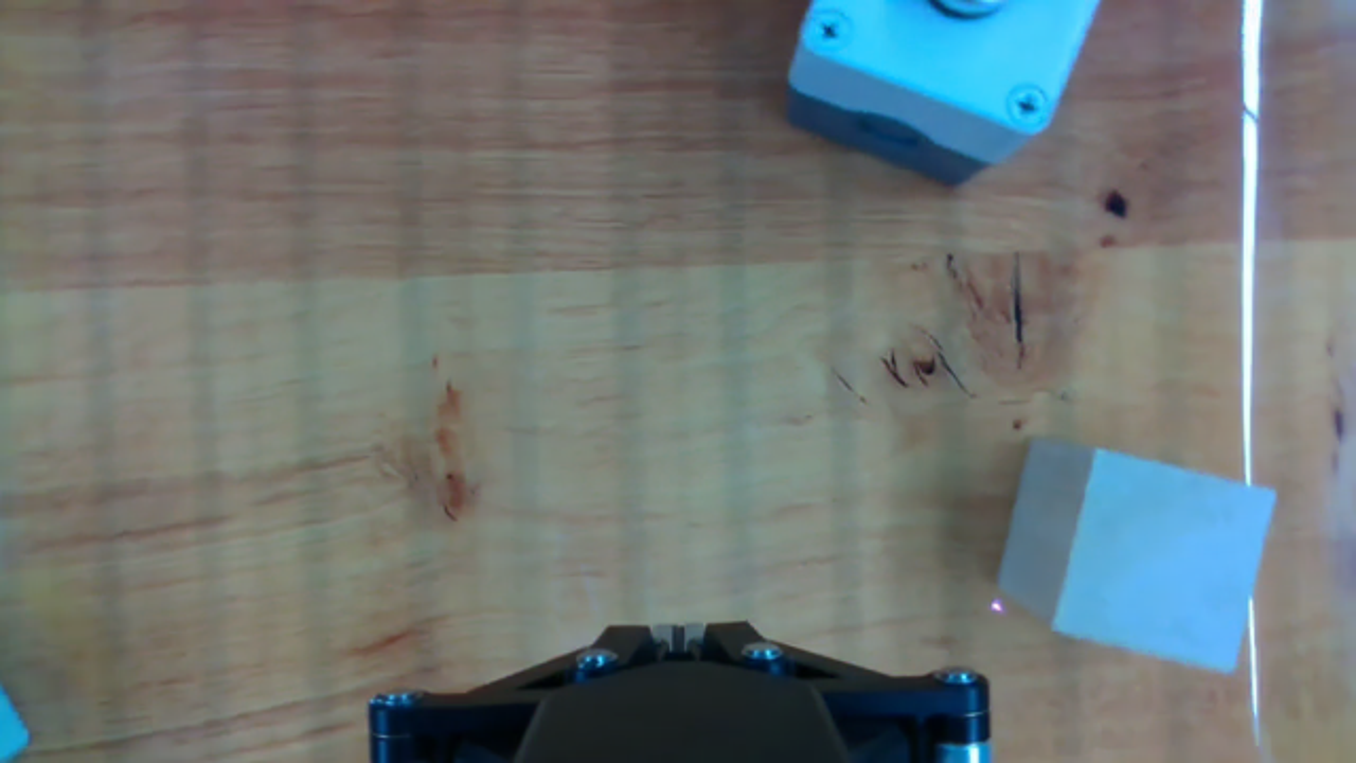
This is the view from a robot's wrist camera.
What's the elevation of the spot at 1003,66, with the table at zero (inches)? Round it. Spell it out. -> Three inches.
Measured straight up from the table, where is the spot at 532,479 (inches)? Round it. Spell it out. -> Zero inches.
